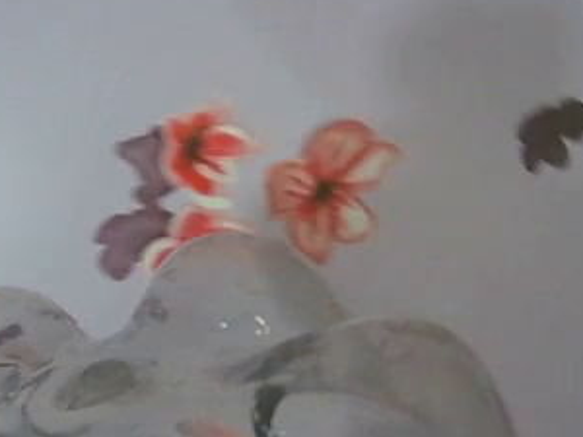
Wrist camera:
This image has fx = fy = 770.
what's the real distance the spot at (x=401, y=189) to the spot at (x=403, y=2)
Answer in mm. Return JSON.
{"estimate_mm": 90}

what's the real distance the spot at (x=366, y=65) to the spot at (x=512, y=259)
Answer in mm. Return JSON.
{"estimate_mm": 123}

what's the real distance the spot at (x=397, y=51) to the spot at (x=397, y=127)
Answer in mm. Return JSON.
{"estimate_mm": 36}

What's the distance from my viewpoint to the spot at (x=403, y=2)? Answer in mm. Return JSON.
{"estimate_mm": 389}

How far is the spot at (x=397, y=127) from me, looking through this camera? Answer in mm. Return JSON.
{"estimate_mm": 392}

